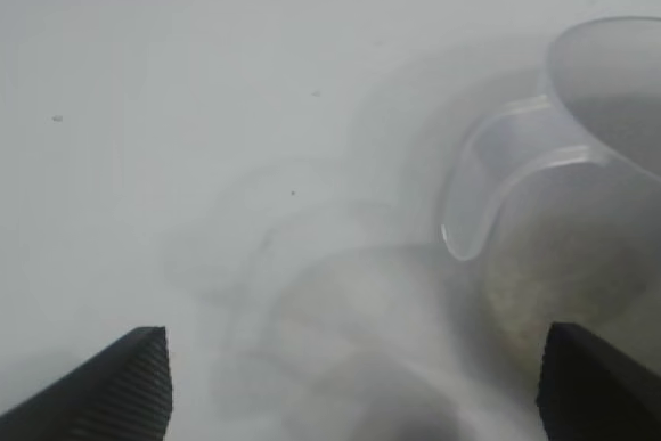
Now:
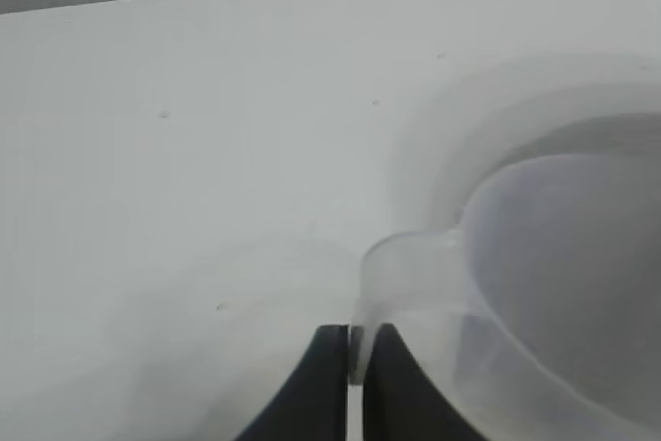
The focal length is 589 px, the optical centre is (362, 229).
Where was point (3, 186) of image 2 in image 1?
out of view
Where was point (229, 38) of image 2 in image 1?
[130, 24]
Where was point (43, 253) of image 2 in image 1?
out of view
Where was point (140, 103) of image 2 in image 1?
[22, 102]
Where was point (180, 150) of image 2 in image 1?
[83, 157]
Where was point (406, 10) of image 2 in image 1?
out of view
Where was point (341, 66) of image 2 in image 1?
[271, 53]
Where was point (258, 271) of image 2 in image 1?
[207, 302]
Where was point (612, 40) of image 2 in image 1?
[553, 22]
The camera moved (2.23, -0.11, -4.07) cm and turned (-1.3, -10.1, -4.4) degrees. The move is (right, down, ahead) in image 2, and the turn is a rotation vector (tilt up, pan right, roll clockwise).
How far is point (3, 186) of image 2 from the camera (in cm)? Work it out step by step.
Match in image 1: out of view, so can't triangulate
Estimated depth: about 23.3 cm
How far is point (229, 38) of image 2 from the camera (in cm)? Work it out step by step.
Match in image 1: (130, 24)
Lens distortion: small
Without the rotation = (130, 24) rotated by (1.3, 10.1, 4.4) degrees = (258, 7)
Disparity in y = 7 - 38 = -31 px
Pixels from centre = 7 - 229 = -222 px
Depth = (focal length * move down - pixels from centre * move ahead) / disparity = (589 * (-0.11) - (-222) * (-4.07)) / (-31) = (-64.79 - 903.54) / (-31) = -968.33 / (-31) = 31.2 cm
